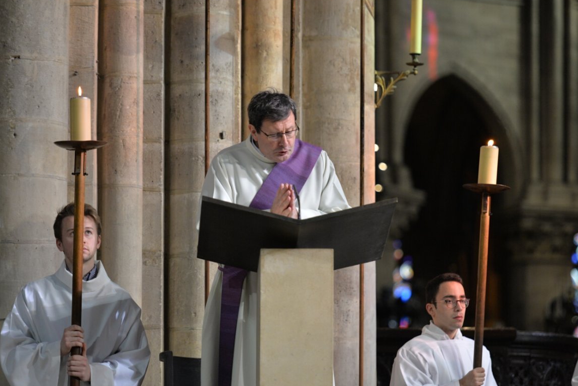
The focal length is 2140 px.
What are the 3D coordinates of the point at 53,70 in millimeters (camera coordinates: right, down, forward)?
(-1076, -560, 9773)

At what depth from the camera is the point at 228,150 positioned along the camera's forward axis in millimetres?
9055

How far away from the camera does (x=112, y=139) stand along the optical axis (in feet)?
37.0

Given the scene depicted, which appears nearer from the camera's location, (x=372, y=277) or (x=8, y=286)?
(x=8, y=286)

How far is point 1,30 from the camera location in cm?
962

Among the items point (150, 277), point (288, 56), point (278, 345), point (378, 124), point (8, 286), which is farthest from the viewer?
point (378, 124)

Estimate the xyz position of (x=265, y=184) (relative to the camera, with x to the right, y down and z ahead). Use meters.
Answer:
(-0.10, -0.03, 8.68)

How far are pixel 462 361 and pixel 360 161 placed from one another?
105 inches

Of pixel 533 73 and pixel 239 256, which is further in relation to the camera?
pixel 533 73

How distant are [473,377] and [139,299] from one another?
2.73 metres

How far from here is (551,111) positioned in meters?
33.4

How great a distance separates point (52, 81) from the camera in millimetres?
9741

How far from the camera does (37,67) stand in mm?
9663

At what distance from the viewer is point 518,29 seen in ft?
111

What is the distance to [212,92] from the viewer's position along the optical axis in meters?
12.4

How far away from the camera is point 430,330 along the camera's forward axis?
10.8 meters

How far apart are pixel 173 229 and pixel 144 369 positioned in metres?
3.39

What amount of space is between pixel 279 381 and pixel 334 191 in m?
1.95

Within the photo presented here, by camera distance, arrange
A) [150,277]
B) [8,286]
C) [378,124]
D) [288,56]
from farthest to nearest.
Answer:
1. [378,124]
2. [288,56]
3. [150,277]
4. [8,286]

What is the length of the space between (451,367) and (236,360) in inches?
97.8

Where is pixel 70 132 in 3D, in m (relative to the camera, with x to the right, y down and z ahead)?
(-0.81, -0.23, 7.96)

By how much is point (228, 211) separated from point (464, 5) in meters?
26.5

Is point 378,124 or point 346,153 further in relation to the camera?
point 378,124
